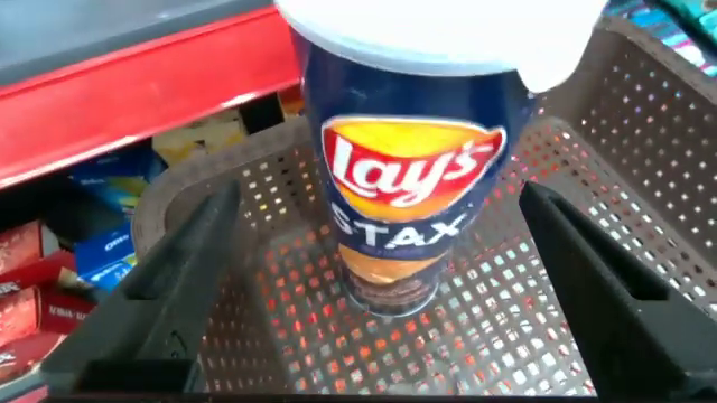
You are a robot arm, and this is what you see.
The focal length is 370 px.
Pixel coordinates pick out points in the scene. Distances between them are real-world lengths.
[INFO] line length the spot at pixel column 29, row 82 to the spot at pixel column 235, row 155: 10.1 cm.
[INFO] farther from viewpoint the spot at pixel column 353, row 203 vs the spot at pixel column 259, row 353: The spot at pixel column 259, row 353.
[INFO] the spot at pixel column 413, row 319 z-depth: 23.6 cm.
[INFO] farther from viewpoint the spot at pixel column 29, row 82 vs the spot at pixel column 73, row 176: The spot at pixel column 73, row 176.
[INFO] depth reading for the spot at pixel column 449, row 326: 23.6 cm.
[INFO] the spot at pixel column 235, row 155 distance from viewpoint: 20.9 cm.
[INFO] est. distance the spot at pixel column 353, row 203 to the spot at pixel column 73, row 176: 49.2 cm.
